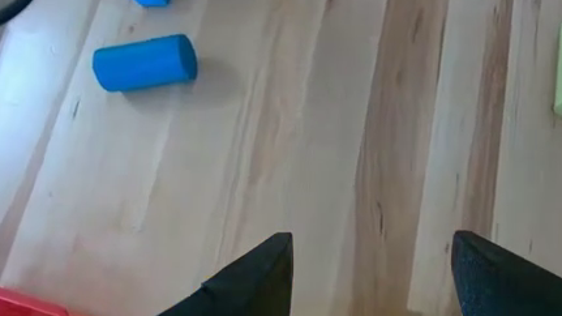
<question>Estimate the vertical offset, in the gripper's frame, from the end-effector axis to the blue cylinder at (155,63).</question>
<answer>Roughly 3.3cm up.</answer>
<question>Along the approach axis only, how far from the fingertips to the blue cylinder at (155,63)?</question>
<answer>Still 19.4cm.</answer>
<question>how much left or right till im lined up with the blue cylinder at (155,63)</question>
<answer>Something like 13.4cm left.</answer>
